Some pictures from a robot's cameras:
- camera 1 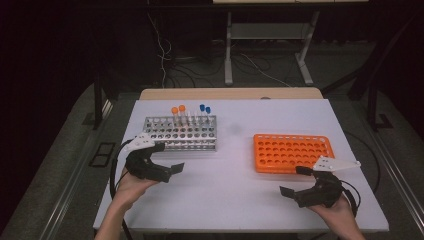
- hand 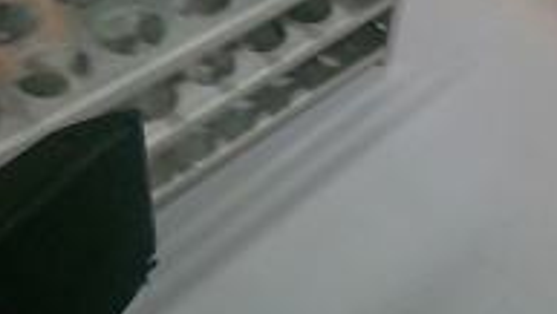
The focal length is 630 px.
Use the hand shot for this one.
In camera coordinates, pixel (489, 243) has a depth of 9 inches.
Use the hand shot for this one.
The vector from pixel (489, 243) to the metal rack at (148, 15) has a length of 6 inches.
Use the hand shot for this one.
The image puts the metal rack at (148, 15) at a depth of 7 inches.
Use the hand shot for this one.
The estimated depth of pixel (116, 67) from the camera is 7 inches.
